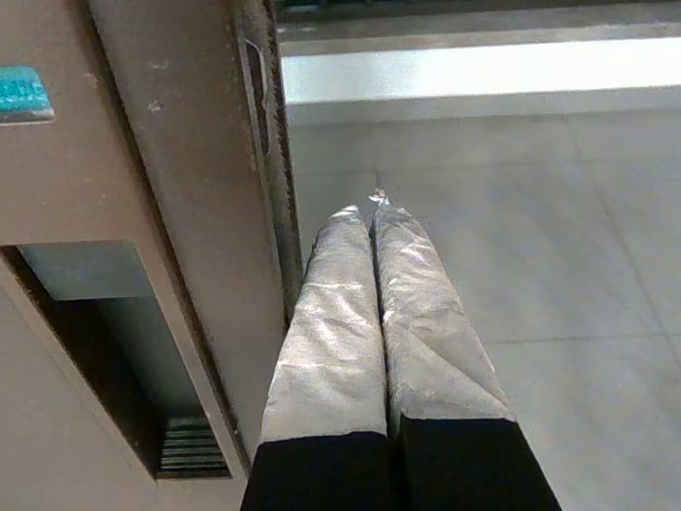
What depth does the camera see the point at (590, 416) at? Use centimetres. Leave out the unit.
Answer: 124.8
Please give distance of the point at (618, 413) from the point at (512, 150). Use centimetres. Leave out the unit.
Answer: 81.3
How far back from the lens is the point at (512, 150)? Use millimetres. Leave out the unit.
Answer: 1763
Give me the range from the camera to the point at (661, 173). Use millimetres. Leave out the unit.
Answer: 1697
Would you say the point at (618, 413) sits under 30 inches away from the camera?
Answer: No.
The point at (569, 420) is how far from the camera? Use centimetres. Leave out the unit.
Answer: 124.2
